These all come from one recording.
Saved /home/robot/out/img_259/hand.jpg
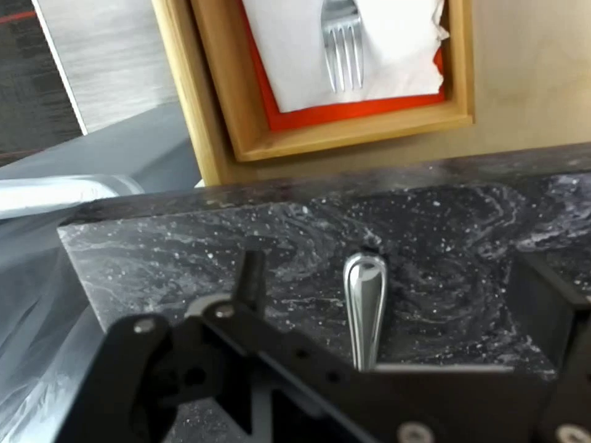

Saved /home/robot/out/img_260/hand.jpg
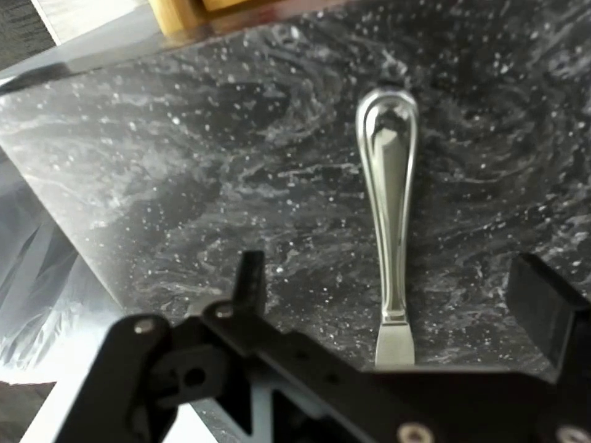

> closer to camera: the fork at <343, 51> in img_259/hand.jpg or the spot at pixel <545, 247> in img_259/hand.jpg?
The spot at pixel <545, 247> in img_259/hand.jpg, I think.
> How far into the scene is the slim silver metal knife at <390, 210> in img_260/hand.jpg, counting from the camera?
Maybe 17.7 cm.
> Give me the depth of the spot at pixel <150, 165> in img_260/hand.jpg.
Roughly 18.5 cm.
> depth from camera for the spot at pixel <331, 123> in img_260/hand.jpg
It's about 16.3 cm away.
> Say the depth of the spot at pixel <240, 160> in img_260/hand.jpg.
17.8 cm from the camera.
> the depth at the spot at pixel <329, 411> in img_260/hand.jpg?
I'd estimate 7.6 cm.
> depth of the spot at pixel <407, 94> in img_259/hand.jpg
30.9 cm or so.
